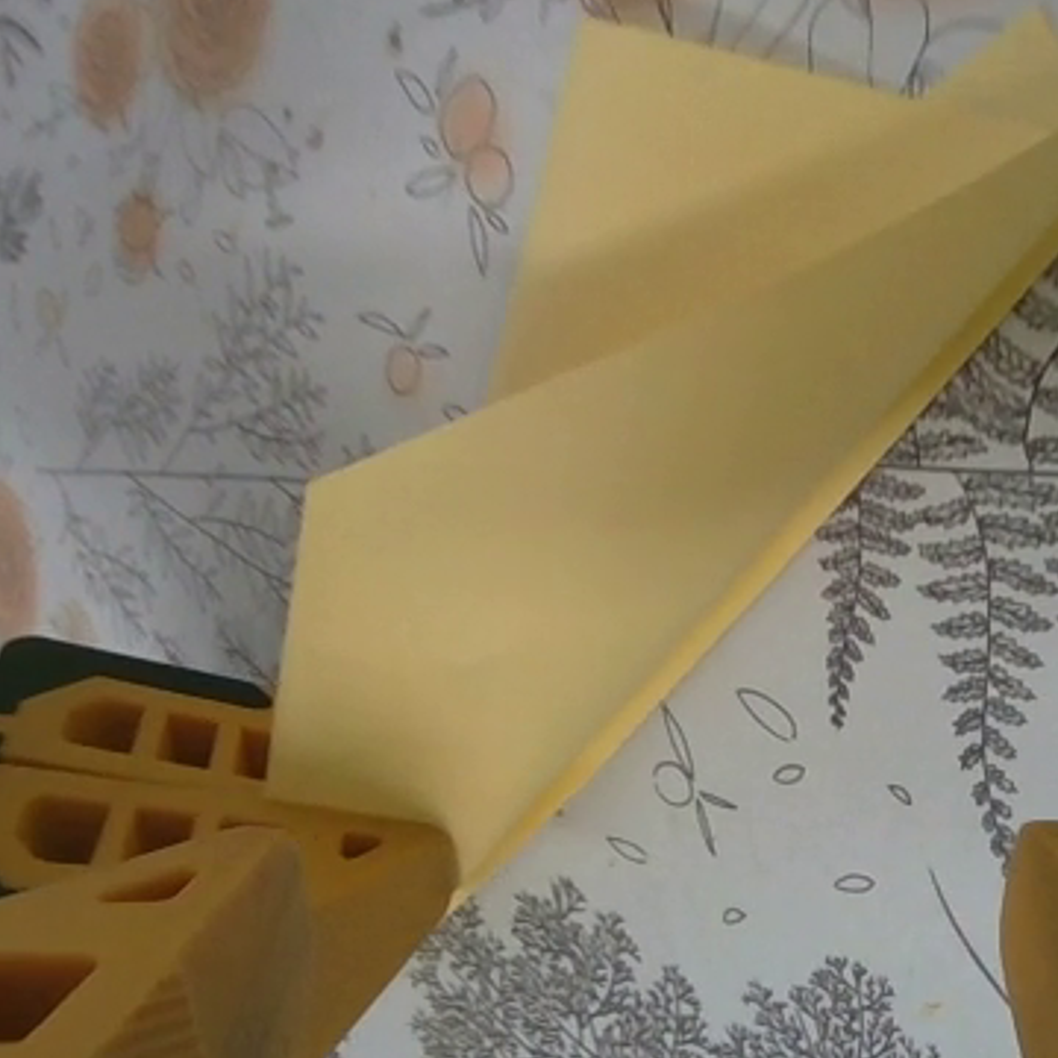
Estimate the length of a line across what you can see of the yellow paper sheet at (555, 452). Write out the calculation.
Physical span ~ 12.0 cm
Edges: (270, 787), (863, 92)
Apparent span = sqrt((863 - 270)**2 + (787 - 92)**2) = 914 px
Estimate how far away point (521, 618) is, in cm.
14.6
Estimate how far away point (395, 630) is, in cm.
14.8
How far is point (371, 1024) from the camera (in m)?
0.219
